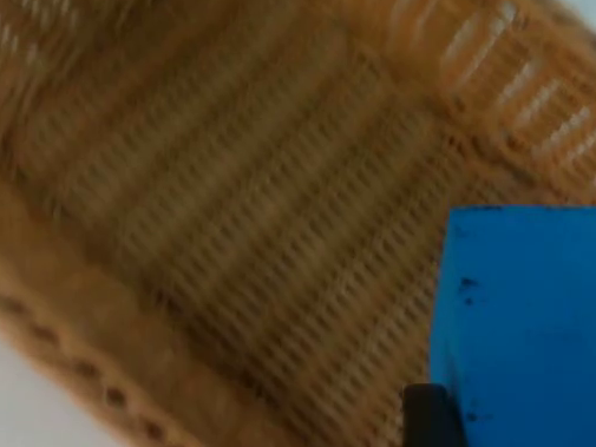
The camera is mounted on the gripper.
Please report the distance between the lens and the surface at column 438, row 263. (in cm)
28.0 centimetres.
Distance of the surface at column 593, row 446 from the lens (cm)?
10.3 centimetres.
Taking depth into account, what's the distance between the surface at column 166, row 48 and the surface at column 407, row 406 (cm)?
21.6 centimetres.
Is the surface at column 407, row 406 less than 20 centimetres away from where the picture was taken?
Yes.
